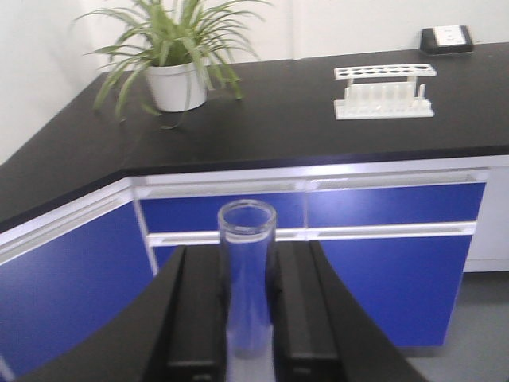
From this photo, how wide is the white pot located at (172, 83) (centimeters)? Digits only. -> 14.2
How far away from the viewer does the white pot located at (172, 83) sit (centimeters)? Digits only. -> 100.9
